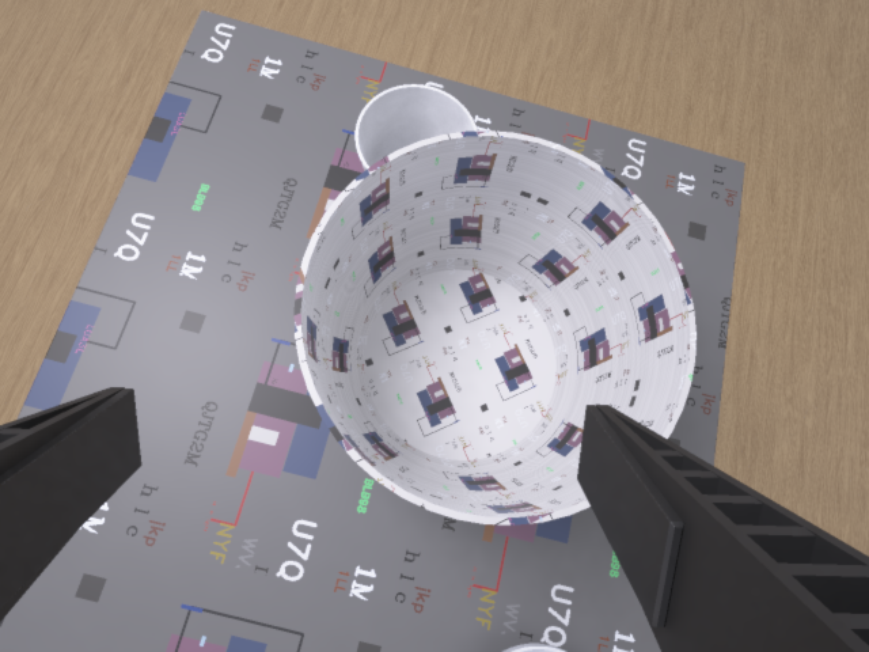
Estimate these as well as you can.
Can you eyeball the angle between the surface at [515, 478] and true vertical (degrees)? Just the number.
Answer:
16
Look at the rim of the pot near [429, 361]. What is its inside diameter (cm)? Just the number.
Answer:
23.9
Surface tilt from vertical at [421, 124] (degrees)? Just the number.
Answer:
11
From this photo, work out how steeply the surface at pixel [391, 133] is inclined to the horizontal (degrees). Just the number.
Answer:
79
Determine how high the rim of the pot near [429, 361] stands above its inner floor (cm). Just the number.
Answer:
16.5
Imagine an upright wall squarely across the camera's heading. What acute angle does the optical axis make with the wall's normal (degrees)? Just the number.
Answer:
74
